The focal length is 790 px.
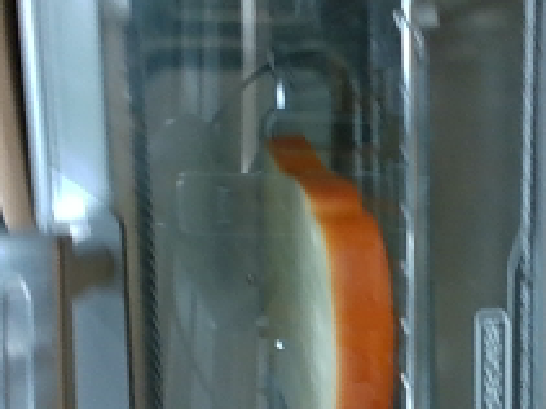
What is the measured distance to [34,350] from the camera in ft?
0.65

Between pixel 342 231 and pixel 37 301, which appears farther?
pixel 342 231

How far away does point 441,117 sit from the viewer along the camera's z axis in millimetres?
252

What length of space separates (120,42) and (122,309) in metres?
0.08

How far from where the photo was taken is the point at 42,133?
24.8 centimetres

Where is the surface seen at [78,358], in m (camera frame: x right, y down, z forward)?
(-0.059, 0.047, 0.245)

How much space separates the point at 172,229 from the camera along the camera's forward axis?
0.959ft

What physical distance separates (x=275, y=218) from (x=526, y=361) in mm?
109

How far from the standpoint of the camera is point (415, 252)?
257mm

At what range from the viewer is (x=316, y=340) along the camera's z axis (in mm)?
279

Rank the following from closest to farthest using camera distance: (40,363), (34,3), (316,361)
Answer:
1. (40,363)
2. (34,3)
3. (316,361)

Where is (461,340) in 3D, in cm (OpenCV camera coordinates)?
(6.2, 4.5, 25.5)

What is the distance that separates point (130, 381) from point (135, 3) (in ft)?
0.38

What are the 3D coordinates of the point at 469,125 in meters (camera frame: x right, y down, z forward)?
(0.063, -0.025, 0.252)

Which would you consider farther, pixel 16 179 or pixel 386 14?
pixel 16 179

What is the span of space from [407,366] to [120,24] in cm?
14.1

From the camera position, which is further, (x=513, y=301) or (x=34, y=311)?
(x=513, y=301)

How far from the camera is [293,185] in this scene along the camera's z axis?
0.30 meters

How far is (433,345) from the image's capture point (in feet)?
0.84

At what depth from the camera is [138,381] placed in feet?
0.84

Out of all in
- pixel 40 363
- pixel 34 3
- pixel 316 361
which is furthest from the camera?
pixel 316 361

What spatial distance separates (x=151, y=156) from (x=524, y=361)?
0.466 ft
